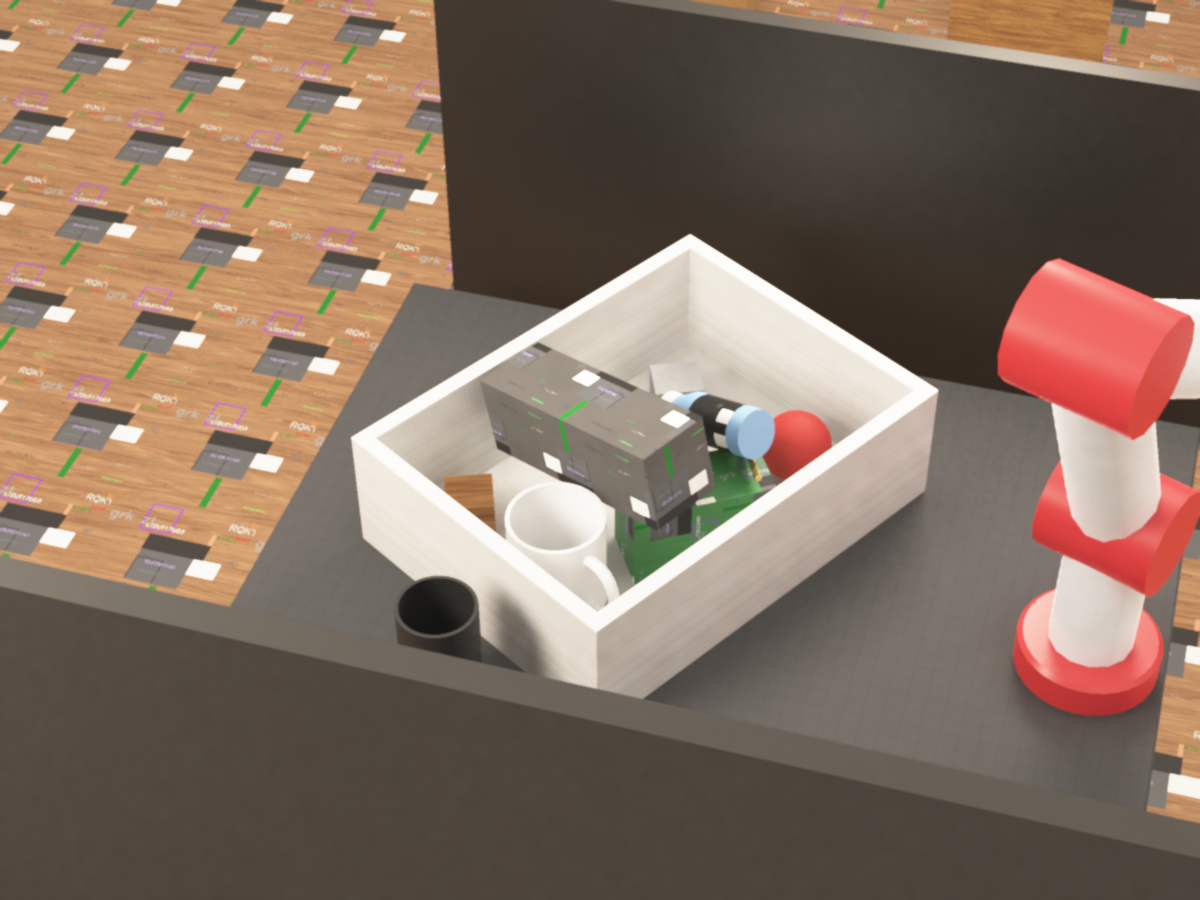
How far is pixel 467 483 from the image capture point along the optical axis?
6.189ft

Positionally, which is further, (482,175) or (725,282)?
(482,175)

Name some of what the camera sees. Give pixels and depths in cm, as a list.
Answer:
- bottle (729, 423): 180.5 cm

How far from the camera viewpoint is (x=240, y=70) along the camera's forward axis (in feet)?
12.30

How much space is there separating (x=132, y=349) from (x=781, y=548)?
1660mm

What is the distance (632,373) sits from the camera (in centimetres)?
204.2

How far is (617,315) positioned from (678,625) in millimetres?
353

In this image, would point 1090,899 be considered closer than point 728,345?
Yes

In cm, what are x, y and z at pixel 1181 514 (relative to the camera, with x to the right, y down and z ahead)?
(43.6, 4.8, 163.0)

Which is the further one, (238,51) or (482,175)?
(238,51)

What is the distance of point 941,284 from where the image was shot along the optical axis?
2.14 m

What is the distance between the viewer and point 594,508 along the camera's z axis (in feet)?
5.92

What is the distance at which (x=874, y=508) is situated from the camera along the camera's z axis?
1887mm

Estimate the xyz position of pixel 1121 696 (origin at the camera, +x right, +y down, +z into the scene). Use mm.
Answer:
(416, 196, 1733)

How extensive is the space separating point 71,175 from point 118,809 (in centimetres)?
245.3

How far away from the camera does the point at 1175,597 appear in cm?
184.4

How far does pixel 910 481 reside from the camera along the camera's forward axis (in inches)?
75.17

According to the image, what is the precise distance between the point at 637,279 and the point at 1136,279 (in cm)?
48.5
